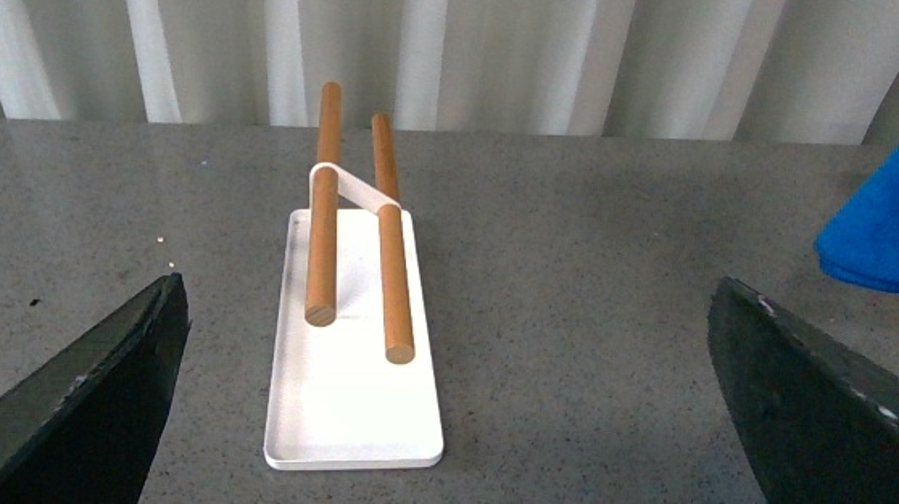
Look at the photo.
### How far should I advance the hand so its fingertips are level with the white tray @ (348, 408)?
19.7 cm

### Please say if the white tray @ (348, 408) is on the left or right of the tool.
left

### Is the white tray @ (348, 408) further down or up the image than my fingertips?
down

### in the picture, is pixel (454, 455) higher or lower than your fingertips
lower

